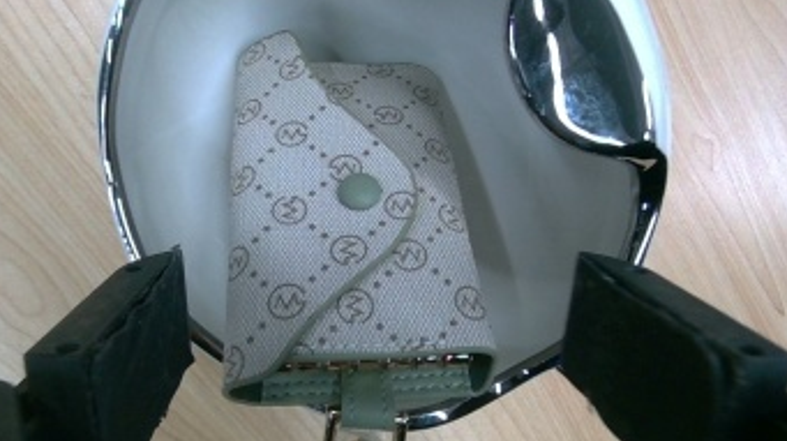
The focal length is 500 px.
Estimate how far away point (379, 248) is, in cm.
11.4
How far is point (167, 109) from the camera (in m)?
0.134
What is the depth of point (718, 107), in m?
0.241
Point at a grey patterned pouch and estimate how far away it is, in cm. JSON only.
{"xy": [361, 335], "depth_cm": 11.0}
